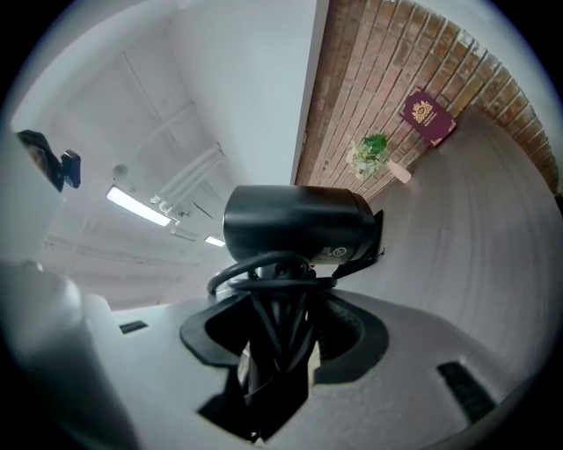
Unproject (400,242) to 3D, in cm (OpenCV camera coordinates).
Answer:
(35.5, 6.2, 32.0)

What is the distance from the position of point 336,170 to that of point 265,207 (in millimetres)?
1054

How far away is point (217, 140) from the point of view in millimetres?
1699

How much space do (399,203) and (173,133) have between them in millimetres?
2469

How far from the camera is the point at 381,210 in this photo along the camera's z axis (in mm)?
587

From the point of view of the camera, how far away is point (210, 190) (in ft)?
9.15

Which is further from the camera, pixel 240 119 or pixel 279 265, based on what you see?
pixel 240 119

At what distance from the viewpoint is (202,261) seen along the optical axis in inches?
194.95

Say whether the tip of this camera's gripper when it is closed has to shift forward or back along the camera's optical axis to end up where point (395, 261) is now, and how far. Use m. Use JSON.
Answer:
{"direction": "forward", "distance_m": 0.186}

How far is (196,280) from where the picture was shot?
4.55 meters

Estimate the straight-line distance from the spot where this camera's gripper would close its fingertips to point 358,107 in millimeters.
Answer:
865

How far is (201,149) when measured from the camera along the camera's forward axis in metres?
1.88

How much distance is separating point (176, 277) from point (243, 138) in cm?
577.5

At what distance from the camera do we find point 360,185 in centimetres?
90.5

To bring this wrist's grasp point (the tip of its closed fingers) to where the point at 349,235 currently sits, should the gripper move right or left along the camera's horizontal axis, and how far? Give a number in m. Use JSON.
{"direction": "right", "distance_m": 0.059}

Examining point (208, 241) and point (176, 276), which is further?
point (176, 276)

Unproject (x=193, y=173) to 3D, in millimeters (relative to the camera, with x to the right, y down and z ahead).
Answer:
(-1367, -735, 1744)

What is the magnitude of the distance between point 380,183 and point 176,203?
2573mm

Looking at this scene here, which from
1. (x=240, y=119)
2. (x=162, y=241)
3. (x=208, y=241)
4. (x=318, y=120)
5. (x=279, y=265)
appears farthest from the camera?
(x=208, y=241)

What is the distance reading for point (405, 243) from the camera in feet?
0.97

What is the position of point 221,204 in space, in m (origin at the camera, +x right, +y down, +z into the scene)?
(-1.695, -0.477, 3.467)

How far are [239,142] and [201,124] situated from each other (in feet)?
3.11

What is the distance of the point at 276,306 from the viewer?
0.09 meters

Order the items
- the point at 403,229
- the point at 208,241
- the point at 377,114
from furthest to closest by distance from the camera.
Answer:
the point at 208,241 > the point at 377,114 > the point at 403,229

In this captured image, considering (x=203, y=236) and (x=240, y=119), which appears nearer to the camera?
(x=240, y=119)

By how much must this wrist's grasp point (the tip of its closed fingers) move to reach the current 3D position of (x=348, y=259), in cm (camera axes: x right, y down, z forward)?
(6.5, -2.0, 0.0)

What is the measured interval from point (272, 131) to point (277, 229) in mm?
1081
